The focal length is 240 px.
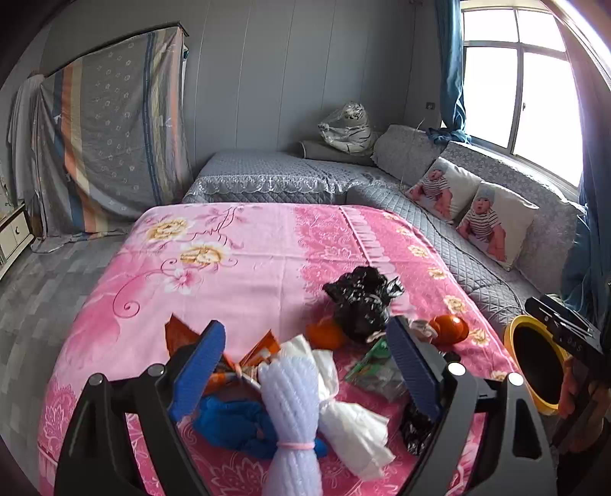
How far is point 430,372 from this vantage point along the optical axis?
6.7cm

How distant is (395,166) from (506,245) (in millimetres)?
1261

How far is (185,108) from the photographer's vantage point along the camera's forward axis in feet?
5.276

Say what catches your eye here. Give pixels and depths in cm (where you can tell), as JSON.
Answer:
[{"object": "white foam net", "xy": [290, 412]}, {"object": "bin", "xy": [535, 370]}, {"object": "green wrapper", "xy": [370, 366], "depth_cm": 23.7}, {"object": "pink flowered cloth", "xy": [248, 248], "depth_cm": 43.5}, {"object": "black plastic bag", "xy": [359, 301], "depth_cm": 27.1}, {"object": "blue bag", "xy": [233, 420], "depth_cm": 16.5}]

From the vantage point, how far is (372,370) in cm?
23.1

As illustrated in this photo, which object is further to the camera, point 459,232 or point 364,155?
point 364,155

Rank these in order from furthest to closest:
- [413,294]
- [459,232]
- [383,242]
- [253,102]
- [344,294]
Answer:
[253,102], [459,232], [383,242], [413,294], [344,294]

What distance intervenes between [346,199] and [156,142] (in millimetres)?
1435

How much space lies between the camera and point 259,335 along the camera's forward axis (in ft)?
0.931

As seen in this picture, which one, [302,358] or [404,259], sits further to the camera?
[404,259]

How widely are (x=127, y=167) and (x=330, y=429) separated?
1.994 meters

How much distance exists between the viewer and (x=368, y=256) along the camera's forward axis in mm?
458

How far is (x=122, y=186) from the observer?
137.2cm

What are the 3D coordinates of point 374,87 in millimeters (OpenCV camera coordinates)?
(713, -1789, 1891)

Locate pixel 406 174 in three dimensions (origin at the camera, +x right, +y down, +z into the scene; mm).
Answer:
(803, -682, 1677)

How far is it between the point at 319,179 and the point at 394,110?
5.280ft

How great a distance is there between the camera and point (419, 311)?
341mm

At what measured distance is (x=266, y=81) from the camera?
1.673 m
